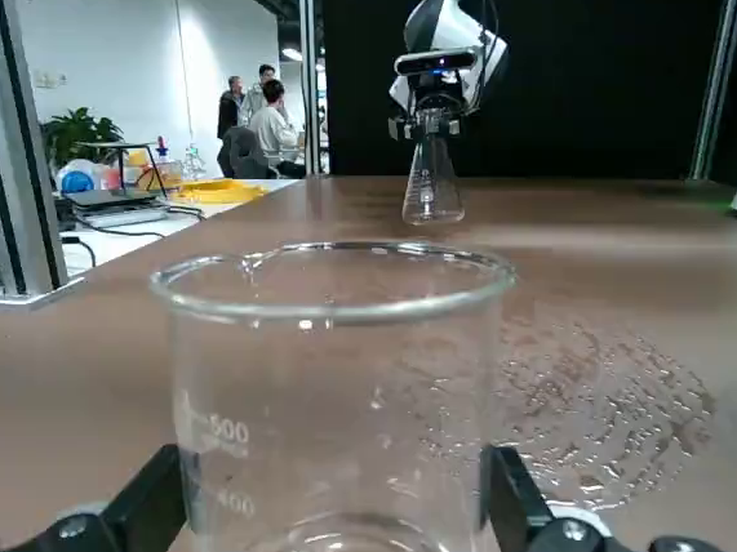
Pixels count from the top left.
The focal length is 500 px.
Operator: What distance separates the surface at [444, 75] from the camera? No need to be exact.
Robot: 58cm
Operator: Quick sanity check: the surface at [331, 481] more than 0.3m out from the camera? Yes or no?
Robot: no
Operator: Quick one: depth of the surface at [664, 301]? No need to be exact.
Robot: 46cm
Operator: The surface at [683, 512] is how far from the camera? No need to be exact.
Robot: 21cm
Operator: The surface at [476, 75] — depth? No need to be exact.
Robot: 59cm
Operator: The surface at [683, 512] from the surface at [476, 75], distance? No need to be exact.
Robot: 51cm
